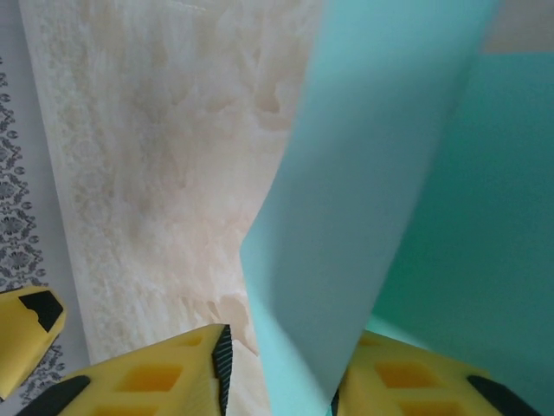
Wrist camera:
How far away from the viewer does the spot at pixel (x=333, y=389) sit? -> 81 millimetres.
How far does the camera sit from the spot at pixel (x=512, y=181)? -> 70 millimetres.
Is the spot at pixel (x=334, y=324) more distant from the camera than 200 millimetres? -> No.
